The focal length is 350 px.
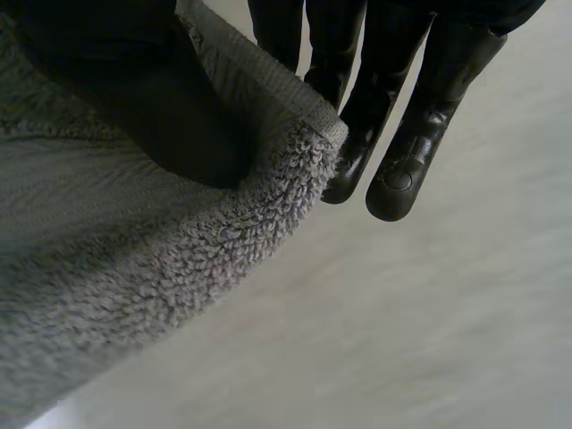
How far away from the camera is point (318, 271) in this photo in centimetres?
54.4

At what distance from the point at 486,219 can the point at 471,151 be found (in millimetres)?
107

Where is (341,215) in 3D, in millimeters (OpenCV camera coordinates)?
(90, 7, 541)

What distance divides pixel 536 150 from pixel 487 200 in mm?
112

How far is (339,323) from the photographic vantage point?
1.804ft

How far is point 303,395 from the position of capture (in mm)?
555

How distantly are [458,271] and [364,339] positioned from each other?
182 mm

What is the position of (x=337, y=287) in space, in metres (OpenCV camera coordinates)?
(0.084, 0.117, 0.546)

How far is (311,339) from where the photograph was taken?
1.805 ft

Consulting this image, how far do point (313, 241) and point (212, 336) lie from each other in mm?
215

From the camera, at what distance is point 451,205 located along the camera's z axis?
0.53 metres

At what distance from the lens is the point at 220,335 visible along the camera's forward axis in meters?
0.55

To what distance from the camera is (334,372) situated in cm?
55.5

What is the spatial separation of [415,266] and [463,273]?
78 mm

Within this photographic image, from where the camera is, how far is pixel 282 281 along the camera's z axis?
54.4cm

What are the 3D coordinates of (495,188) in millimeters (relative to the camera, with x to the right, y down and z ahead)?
(326, -36, 535)

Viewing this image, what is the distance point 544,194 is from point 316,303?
0.39 metres

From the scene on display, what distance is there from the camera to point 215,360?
1.792 ft
